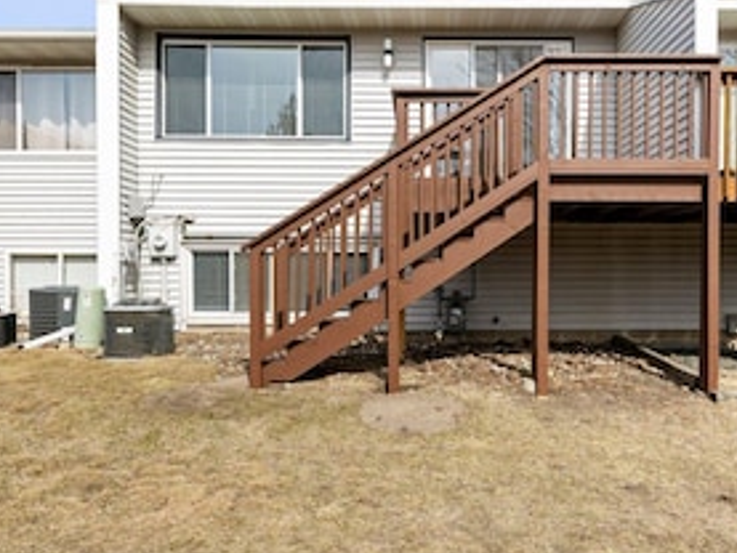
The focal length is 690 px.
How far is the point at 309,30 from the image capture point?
1019 cm

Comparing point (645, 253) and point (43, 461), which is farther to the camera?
point (645, 253)

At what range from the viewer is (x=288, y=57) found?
10.2 m

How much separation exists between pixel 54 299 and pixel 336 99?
16.2ft

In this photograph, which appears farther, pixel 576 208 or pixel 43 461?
pixel 576 208

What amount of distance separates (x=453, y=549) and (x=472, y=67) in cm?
800

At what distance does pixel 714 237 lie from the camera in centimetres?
625

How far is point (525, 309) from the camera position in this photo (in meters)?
9.88

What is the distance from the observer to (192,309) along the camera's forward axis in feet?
34.3

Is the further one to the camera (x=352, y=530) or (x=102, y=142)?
(x=102, y=142)

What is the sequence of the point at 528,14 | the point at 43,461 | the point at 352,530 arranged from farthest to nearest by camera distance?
1. the point at 528,14
2. the point at 43,461
3. the point at 352,530

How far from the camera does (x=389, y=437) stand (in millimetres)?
5309

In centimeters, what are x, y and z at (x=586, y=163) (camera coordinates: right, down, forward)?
(210, -108, 640)

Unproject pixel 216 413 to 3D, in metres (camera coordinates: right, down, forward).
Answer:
(-1.25, 1.16, 5.96)

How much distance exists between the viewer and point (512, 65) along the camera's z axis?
9.99 meters

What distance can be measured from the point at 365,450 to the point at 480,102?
11.1 feet

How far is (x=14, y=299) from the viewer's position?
11.3m

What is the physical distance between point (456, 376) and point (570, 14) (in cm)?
564

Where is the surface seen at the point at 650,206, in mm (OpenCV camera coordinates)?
(3002, -747, 7035)

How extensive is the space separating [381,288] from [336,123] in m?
4.20

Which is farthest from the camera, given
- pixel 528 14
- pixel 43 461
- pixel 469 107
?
pixel 528 14

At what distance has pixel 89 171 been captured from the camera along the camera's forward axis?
11081 mm

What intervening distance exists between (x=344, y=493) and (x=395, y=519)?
1.63ft
